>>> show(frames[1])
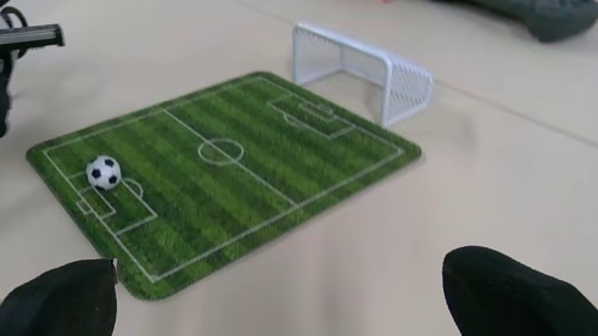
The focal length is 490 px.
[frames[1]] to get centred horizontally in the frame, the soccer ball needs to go right.
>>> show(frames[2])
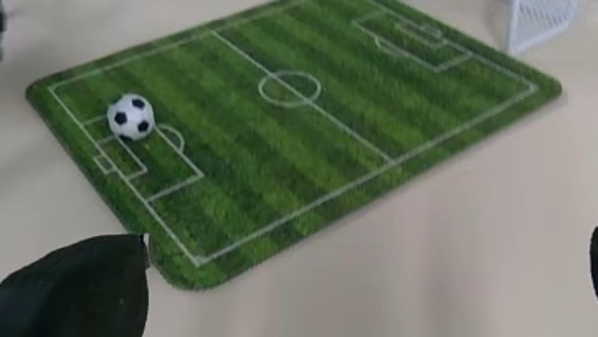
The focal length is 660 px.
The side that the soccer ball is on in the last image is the left.
